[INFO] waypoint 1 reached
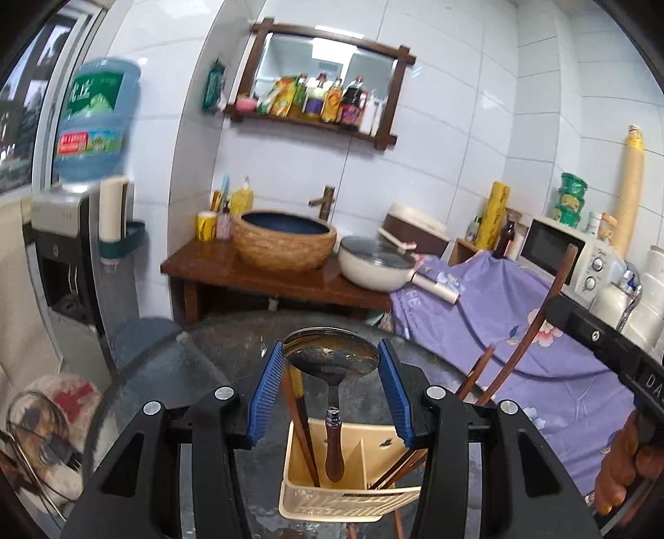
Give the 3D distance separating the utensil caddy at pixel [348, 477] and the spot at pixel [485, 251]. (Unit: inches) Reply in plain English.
Around 45.7 inches.

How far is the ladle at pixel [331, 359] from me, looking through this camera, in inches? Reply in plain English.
Roughly 4.4 inches.

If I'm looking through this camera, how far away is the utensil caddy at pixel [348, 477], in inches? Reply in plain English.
Its depth is about 7.8 inches.

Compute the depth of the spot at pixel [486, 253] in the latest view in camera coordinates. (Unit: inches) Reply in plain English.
Estimated at 40.9 inches.

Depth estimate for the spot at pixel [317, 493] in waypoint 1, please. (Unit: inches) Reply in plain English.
Close to 5.8 inches.

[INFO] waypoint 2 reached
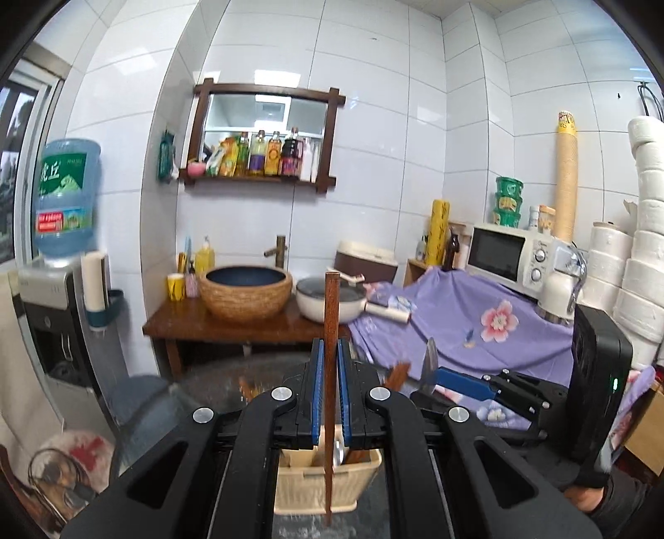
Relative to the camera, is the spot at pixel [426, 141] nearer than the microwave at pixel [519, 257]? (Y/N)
N

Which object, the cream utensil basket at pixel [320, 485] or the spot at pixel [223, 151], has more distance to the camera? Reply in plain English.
The farther one is the spot at pixel [223, 151].

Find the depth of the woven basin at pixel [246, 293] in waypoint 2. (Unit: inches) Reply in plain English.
33.1 inches, roughly.

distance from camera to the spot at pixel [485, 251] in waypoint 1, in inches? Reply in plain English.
Looks like 41.4 inches.

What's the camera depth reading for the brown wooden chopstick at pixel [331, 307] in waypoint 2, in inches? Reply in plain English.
Roughly 4.6 inches.

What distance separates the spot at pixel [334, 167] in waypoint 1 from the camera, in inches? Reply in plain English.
42.5 inches, roughly.

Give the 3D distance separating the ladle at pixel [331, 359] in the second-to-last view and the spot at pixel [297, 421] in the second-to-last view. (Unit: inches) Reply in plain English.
About 4.9 inches apart.

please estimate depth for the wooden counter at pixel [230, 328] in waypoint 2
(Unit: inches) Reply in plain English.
Estimated at 33.5 inches.

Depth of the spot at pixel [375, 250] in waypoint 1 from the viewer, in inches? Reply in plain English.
Estimated at 35.3 inches.

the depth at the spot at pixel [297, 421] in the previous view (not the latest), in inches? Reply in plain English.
Maybe 7.7 inches.

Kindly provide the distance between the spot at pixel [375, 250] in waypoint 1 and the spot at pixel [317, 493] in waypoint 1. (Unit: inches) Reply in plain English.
Estimated: 32.1 inches.

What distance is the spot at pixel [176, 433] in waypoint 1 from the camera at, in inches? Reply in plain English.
Close to 2.4 inches.

